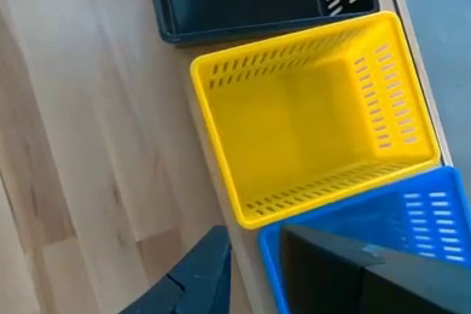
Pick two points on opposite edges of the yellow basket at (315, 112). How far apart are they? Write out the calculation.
Real size ≈ 11.7 cm
Opposite edges: (291, 34), (341, 198)
Apparent size = √((341 - 291)² + (198 - 34)²) = 171 px
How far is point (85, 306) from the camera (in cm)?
32.6
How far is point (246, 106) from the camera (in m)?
0.323
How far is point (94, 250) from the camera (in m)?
0.330
